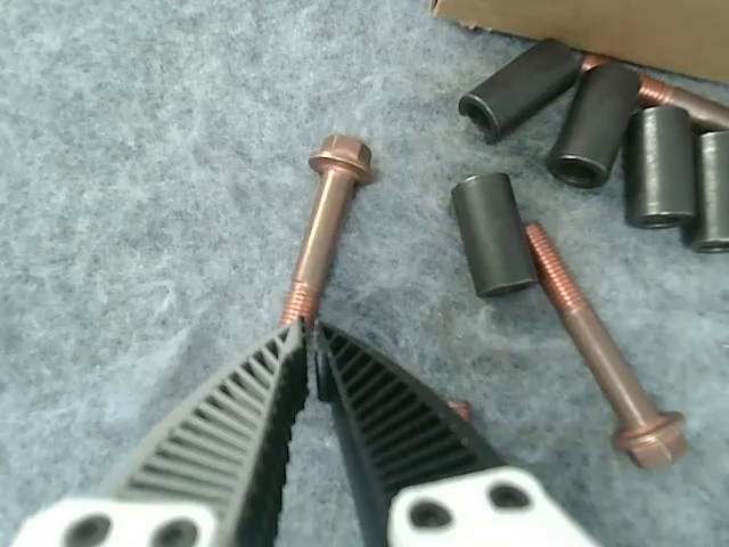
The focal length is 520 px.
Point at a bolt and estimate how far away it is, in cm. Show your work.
Position in the image: (322, 234)
Opposite edges: (312, 326), (346, 136)
Apparent size = sqrt((346 - 312)^2 + (326 - 136)^2) = 193 px
Physical size: about 5.3 cm
Depth = focal length * physical size / apparent size = 520 * 5.3 / 193 = 14.3 cm
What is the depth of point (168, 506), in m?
0.073
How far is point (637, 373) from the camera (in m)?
0.145
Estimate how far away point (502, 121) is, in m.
0.145
